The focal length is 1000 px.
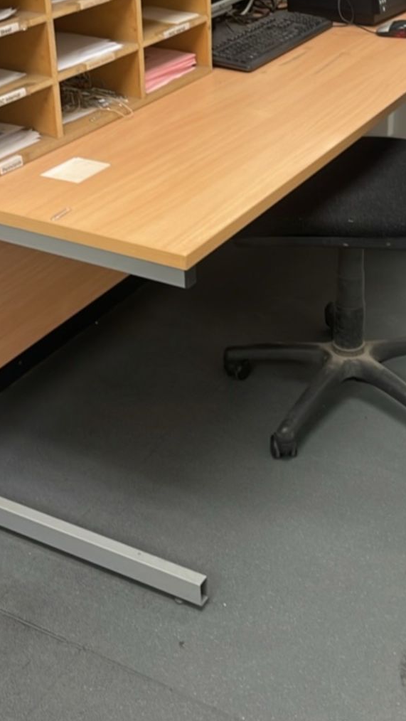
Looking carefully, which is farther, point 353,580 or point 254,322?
point 254,322

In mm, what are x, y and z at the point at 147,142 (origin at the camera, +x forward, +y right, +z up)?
(1812, -103, 401)

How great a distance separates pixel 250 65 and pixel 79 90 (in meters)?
0.43

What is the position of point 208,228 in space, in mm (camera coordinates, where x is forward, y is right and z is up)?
(1480, 8, 197)

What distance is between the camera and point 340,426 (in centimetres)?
229

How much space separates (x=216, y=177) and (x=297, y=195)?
439 mm

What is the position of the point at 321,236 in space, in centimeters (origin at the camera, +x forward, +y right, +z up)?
(197, 24, 25)

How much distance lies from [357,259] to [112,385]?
2.20 feet

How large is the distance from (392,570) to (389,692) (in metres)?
0.27

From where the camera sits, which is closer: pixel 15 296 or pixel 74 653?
pixel 74 653

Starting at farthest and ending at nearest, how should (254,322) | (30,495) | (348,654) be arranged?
1. (254,322)
2. (30,495)
3. (348,654)

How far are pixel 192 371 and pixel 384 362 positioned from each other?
47 centimetres

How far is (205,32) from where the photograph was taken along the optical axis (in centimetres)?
215

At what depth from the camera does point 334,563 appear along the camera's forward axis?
1926 mm

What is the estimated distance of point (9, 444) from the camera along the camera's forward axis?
89.3 inches

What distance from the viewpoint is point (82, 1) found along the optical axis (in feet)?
5.71

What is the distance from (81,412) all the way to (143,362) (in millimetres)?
241

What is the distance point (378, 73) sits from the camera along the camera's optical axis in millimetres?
2152

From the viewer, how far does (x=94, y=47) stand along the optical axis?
72.7 inches

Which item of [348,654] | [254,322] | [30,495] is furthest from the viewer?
[254,322]

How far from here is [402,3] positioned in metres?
2.62

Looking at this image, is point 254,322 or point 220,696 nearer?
point 220,696

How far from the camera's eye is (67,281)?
2408 mm
